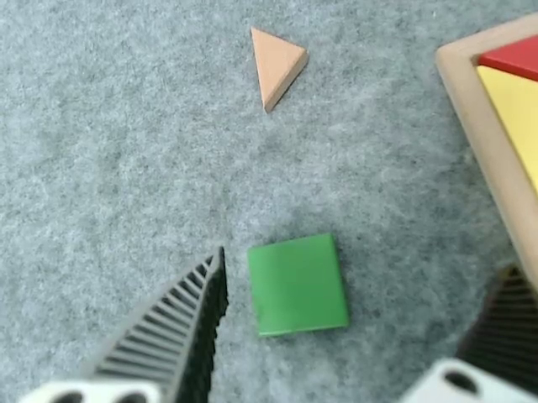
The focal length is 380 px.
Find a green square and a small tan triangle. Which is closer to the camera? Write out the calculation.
Green square: at (298, 285), depth ≈ 14.5 cm
Small tan triangle: at (276, 60), depth ≈ 17.7 cm
Compare the depths: 14.5 < 17.7
Closer: green square
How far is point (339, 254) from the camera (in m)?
0.153
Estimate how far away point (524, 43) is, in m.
0.141
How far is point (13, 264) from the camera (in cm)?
20.0
